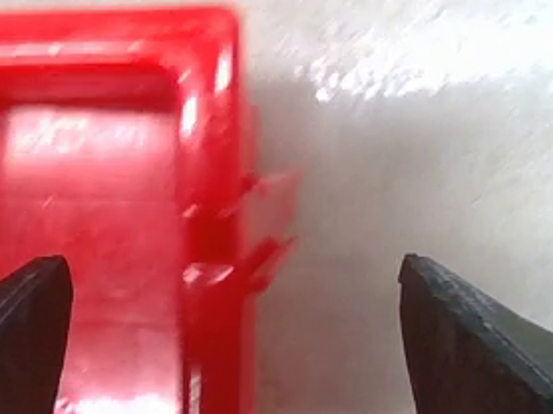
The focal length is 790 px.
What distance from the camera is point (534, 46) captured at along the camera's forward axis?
0.603 feet

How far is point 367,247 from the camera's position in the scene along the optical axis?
7.57 inches

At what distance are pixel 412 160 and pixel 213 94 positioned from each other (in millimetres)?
83

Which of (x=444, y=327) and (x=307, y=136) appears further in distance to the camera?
(x=307, y=136)

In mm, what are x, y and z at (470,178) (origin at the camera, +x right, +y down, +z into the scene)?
(46, -7, 188)

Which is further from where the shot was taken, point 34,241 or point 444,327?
point 34,241

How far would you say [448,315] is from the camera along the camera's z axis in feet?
0.384

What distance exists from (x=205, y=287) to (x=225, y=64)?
0.113ft

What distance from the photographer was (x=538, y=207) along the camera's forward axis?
186 mm

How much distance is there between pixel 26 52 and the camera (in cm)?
12.3

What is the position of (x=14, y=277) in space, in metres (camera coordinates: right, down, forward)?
(-0.044, 0.012, 0.129)

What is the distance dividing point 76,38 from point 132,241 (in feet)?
0.277

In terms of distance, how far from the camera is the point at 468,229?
0.620ft

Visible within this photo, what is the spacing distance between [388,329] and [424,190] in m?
0.035

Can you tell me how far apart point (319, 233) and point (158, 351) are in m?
0.050

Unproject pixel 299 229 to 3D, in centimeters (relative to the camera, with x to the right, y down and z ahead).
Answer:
(0.5, 0.6, 19.4)

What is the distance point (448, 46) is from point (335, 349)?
0.078 m

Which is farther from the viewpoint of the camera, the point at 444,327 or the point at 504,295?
the point at 504,295

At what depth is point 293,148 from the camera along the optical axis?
193 mm

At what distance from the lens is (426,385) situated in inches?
5.21

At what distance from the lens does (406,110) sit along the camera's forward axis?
0.619 feet
